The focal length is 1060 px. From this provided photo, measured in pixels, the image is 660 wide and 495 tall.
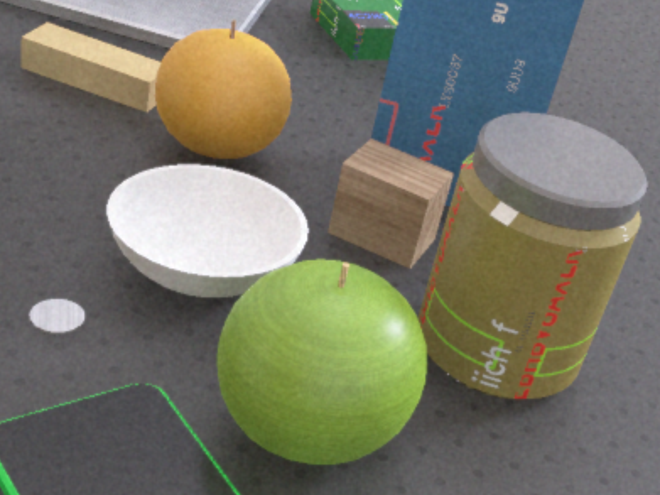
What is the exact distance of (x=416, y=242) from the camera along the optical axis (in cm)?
55.5

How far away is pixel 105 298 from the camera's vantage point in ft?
1.64

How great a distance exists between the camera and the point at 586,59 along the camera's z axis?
85.4cm

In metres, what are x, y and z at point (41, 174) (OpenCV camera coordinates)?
(-0.146, -0.037, 0.573)

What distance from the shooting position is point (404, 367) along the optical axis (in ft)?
1.33

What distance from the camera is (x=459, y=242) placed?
0.46 metres

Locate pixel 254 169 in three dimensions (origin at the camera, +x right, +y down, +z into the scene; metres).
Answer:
(-0.042, -0.044, 0.616)

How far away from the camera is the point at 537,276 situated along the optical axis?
444mm

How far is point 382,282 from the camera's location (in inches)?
16.70

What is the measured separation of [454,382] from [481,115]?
16.7 centimetres

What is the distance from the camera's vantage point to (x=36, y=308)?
0.48m

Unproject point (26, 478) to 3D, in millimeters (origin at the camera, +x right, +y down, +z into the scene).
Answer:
(-108, 83, 398)

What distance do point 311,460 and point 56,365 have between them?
12.0 cm

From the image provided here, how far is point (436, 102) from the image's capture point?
1.928ft
